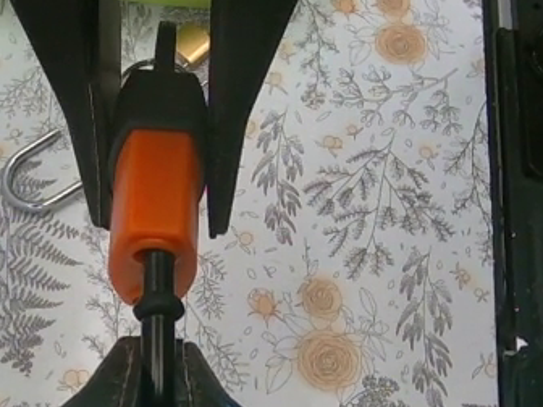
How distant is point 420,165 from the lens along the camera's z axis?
0.483 metres

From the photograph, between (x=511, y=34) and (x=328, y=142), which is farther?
(x=511, y=34)

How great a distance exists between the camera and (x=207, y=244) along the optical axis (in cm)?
43.3

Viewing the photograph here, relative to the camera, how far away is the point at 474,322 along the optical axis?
43.4 centimetres

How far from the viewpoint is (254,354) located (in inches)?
15.89

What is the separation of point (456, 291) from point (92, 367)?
0.245 metres

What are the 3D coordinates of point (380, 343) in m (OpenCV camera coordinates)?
(0.070, 0.091, 0.419)

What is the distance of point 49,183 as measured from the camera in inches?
17.24

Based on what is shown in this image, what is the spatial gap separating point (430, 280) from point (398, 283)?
22 millimetres

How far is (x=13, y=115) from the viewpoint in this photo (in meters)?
0.458

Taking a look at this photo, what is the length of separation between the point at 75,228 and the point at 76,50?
0.313 m

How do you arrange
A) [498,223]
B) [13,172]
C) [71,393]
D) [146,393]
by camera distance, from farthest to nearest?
[498,223] > [13,172] > [71,393] > [146,393]

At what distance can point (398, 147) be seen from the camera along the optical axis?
48.7 centimetres

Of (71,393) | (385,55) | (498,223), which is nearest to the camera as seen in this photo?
(71,393)

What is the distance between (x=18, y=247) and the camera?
41.3 centimetres

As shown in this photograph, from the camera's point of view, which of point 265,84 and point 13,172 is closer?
point 13,172

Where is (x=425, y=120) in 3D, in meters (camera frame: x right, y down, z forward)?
(0.111, -0.060, 0.501)

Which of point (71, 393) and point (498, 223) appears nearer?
point (71, 393)

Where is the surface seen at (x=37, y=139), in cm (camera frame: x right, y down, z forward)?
(-16.8, -4.7, 44.5)

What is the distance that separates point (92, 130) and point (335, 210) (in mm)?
324

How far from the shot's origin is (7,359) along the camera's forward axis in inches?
14.92

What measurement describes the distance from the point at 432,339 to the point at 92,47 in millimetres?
346
